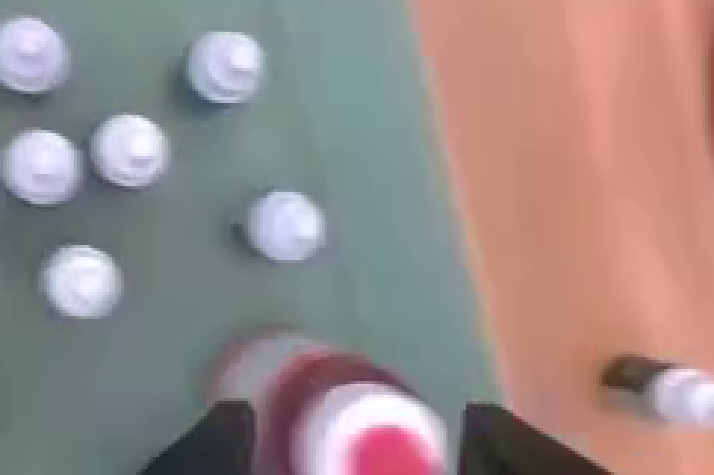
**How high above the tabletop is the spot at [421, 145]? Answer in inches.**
0.0 in

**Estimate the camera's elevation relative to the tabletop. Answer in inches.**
10.8 in

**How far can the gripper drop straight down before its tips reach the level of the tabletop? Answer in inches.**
6.8 in

